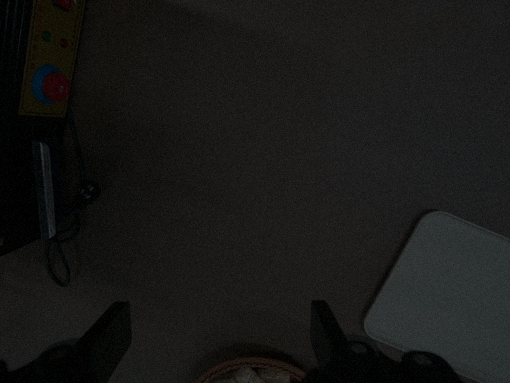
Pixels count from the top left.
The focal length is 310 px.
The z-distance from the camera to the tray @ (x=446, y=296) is 54 centimeters.
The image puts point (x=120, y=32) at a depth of 48 centimeters.
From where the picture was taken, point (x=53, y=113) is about 47 centimeters away.
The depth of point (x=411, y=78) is 47 centimeters.
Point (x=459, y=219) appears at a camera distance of 51 centimeters.
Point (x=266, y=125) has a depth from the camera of 50 centimeters.
